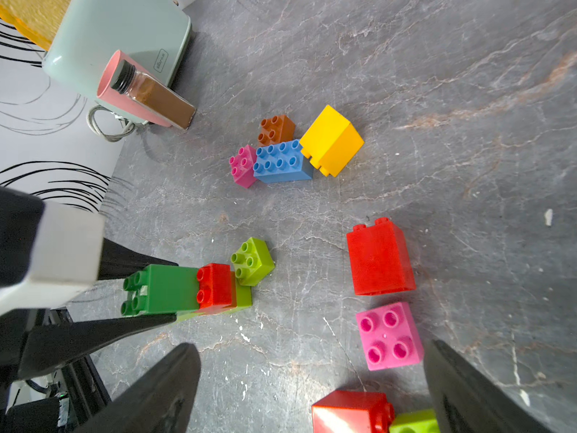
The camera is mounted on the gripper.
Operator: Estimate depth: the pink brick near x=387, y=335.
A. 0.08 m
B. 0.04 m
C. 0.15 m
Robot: C
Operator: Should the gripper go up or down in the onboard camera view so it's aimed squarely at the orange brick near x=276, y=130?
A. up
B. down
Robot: A
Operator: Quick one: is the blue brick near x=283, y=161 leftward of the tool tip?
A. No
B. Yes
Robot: B
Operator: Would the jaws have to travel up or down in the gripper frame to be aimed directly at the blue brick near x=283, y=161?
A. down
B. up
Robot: B
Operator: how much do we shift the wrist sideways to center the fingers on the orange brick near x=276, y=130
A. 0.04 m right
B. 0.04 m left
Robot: B
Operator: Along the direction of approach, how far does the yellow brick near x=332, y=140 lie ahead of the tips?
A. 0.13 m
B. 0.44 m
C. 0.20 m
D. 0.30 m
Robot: A
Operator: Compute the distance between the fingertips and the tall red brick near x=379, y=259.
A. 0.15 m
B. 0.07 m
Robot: B
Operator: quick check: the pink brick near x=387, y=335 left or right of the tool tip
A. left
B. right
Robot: B
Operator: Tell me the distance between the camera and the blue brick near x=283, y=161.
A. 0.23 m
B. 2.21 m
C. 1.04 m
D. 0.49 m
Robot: A
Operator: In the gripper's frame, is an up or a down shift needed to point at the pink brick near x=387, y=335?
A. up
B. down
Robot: B
